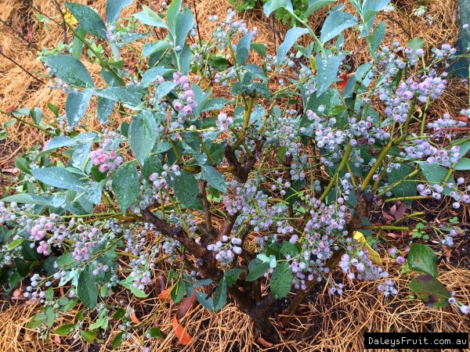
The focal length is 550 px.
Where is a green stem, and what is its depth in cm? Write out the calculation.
Pixel: (96, 55)
Edge pixels: (66, 23), (124, 84)
Size in the image = √((124 − 66)² + (84 − 23)²) = 84 px
True size ≈ 8.9 cm
Depth = focal length × true size ÷ size in the image = 550 × 8.9 ÷ 84 = 58.3 cm
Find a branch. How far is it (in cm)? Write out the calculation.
Pixel: (206, 208)
Edge pixels: (200, 180), (211, 236)
Size in the image = √((211 − 200)² + (236 − 180)²) = 57 px
True size ≈ 7.9 cm
Depth = focal length × true size ÷ size in the image = 550 × 7.9 ÷ 57 = 76.2 cm
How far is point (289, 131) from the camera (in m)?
0.703
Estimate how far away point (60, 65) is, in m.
0.565
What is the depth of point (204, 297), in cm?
84.4
